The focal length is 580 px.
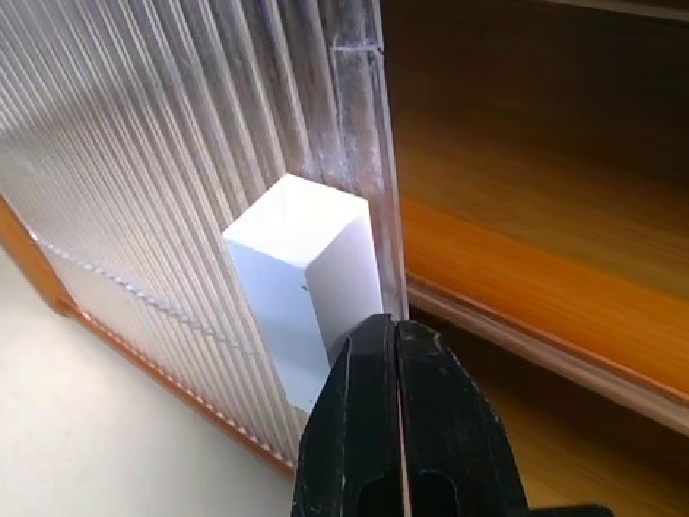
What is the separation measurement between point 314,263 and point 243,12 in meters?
0.050

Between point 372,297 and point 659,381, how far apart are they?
17.6 centimetres

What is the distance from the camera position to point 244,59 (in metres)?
0.115

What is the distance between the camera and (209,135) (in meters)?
0.137

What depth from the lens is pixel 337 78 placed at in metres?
0.105

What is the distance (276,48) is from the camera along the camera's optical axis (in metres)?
0.109

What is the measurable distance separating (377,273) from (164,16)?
0.236 feet

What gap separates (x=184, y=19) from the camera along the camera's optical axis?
0.397 feet

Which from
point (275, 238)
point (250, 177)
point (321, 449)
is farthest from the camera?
point (250, 177)

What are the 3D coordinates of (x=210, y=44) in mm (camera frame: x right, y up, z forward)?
(-28, 44, 119)

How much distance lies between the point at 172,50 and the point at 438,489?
108 mm

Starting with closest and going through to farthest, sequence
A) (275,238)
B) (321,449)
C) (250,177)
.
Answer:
(321,449)
(275,238)
(250,177)

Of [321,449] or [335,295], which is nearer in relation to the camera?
[321,449]

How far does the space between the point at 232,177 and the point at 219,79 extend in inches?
0.95

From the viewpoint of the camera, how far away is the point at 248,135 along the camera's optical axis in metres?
0.127

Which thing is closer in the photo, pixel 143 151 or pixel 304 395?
pixel 304 395

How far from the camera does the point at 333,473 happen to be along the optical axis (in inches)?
2.93

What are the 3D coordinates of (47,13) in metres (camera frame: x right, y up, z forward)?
(-0.081, 0.067, 0.155)

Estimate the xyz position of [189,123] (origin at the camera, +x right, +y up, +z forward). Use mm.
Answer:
(-38, 33, 141)

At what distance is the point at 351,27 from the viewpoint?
9.7 centimetres

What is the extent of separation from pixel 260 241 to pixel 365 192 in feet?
0.086

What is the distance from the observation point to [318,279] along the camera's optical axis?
103 millimetres
